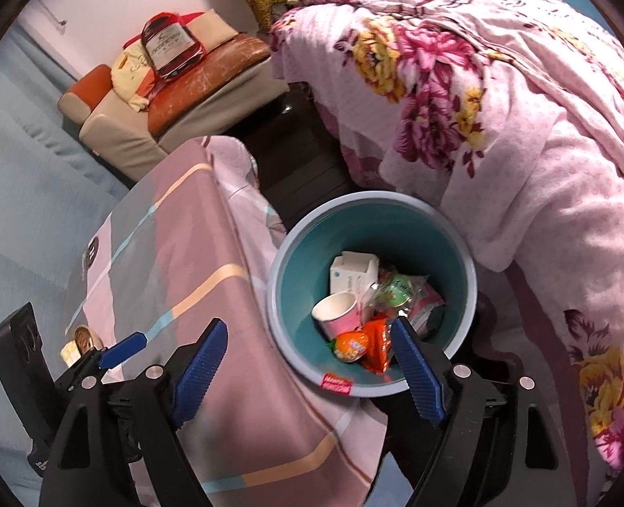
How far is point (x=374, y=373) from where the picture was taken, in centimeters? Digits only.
30.1
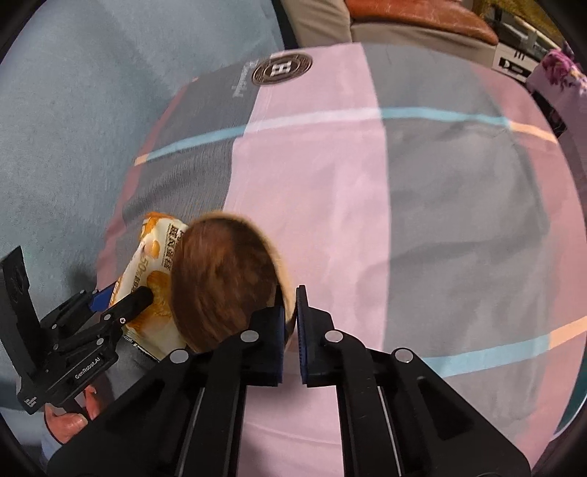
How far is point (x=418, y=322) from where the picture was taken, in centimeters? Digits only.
11.7
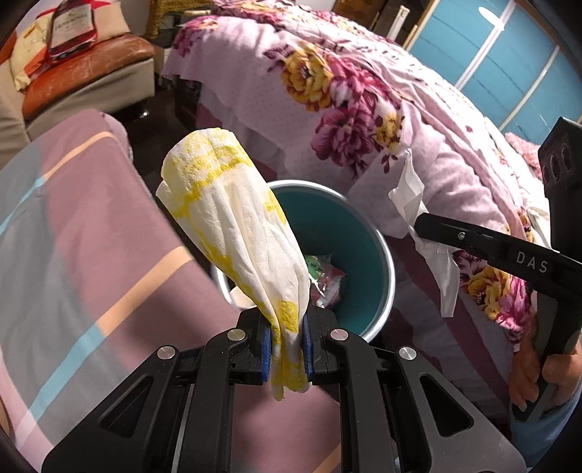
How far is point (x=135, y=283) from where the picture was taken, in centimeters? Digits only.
14.0
